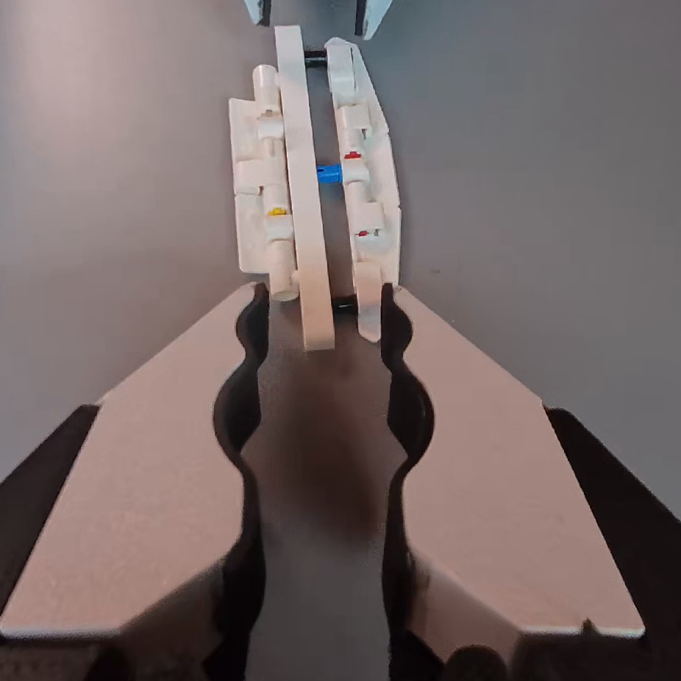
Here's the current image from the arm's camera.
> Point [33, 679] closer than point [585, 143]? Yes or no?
Yes
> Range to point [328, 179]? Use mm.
The depth is 171 mm.
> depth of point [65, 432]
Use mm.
The depth is 88 mm.
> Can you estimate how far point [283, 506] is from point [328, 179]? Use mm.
Just about 92 mm.
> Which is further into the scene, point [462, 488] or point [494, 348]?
My answer is point [494, 348].
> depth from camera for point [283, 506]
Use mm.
It's 149 mm away.
